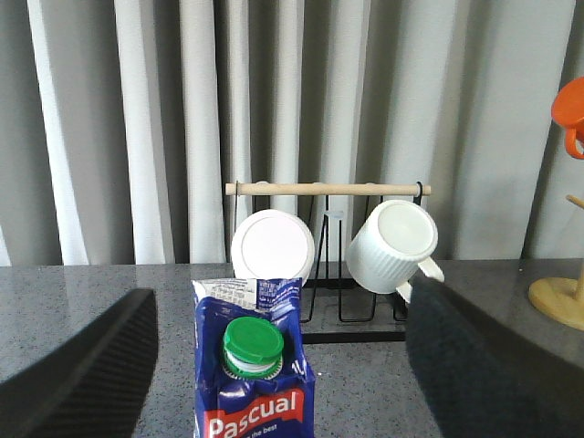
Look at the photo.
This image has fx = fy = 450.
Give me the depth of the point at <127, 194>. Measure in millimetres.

694 mm

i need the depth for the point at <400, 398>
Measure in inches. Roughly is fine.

18 in

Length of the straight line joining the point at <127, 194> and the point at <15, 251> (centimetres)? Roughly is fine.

18 cm

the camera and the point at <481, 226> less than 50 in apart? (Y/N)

Y

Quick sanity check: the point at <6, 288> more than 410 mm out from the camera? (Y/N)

Y

